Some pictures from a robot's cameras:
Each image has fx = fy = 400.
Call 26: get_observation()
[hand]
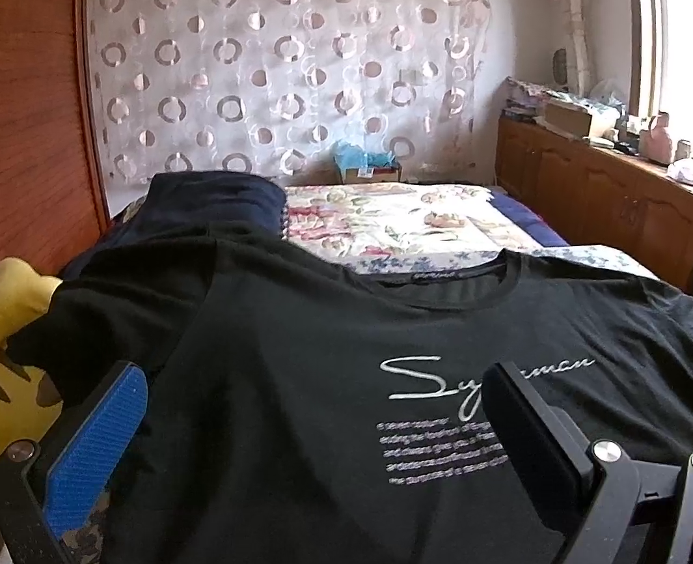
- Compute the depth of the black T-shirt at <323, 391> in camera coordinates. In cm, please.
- The depth is 25.3 cm.
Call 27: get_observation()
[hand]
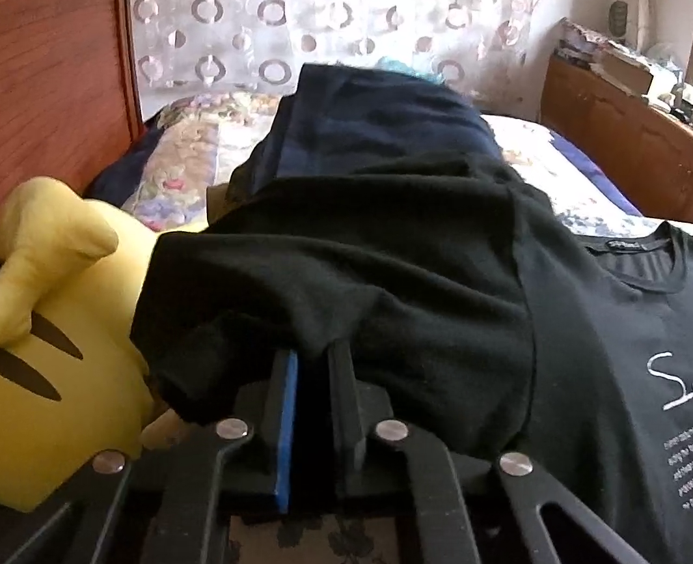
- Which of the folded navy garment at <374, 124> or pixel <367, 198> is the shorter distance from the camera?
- Pixel <367, 198> is the nearer one.
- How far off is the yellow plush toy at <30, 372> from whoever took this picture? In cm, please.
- The camera is 25.3 cm from the yellow plush toy at <30, 372>.
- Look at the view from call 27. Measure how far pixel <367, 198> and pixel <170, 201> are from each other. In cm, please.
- Estimated: 55.6 cm.
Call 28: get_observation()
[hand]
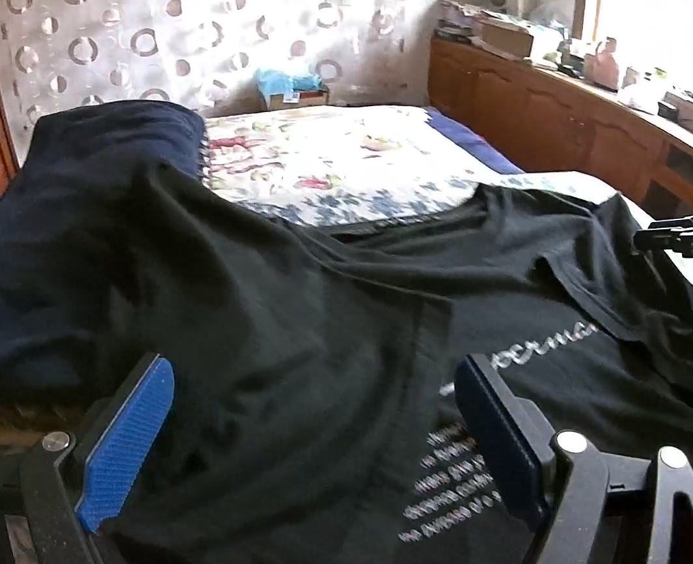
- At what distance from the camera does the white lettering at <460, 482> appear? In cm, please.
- 17.0 cm.
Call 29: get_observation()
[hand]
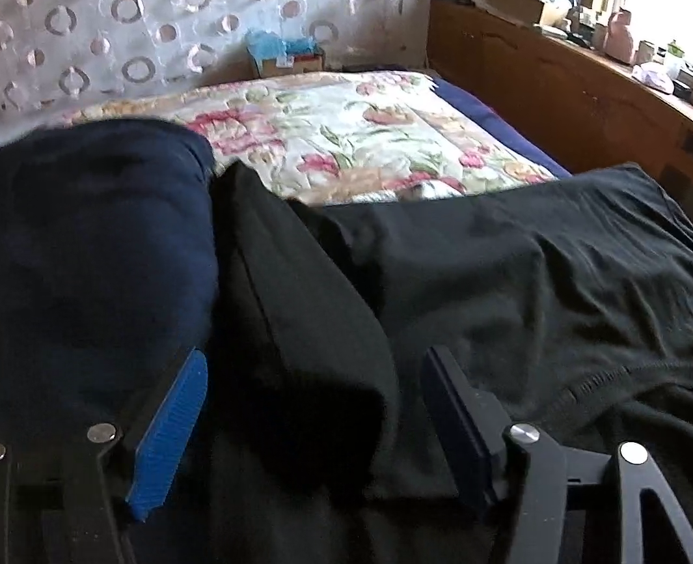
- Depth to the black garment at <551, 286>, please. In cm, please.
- Estimated at 26.2 cm.
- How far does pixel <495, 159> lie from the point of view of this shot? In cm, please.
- It's about 92.6 cm away.
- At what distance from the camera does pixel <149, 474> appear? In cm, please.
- It's about 6.6 cm away.
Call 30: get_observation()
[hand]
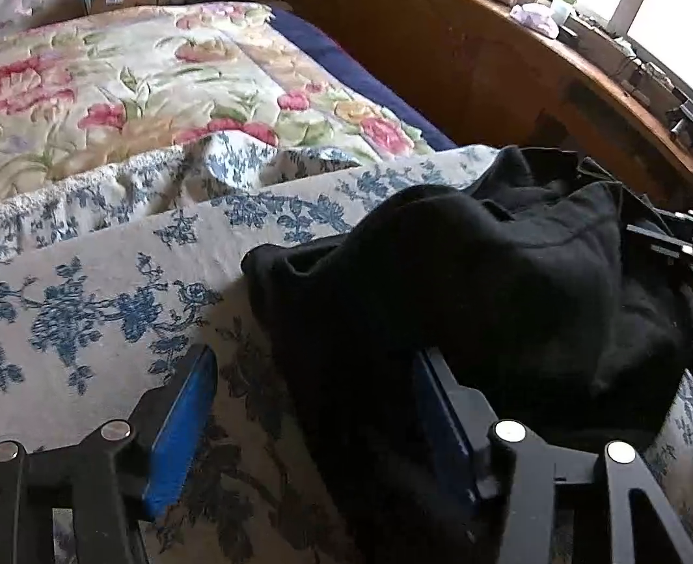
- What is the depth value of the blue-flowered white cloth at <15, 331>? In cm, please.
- Its depth is about 12.5 cm.
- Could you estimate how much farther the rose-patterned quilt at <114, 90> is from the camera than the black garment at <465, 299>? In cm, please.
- Around 50.1 cm, I think.
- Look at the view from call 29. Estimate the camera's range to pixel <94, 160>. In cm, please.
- Estimated at 17.3 cm.
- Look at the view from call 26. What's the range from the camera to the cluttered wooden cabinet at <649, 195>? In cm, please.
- I'd say 120.9 cm.
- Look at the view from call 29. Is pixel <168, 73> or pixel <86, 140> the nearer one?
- That's pixel <86, 140>.
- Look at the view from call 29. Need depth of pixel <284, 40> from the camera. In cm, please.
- It's roughly 163.7 cm from the lens.
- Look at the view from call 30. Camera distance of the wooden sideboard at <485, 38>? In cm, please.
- Looks like 107.0 cm.
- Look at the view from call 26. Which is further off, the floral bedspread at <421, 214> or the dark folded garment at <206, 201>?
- Probably the floral bedspread.
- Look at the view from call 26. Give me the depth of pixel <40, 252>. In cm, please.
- That's 77.2 cm.
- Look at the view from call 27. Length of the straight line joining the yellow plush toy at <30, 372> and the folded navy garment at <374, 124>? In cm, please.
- Best guess: 33.2 cm.
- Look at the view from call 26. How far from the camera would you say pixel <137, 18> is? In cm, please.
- Pixel <137, 18> sits about 150.9 cm away.
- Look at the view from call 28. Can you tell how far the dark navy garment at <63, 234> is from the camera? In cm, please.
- Close to 18.4 cm.
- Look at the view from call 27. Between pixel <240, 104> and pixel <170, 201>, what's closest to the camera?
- pixel <170, 201>
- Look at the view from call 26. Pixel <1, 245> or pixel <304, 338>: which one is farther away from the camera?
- Looks like pixel <1, 245>.
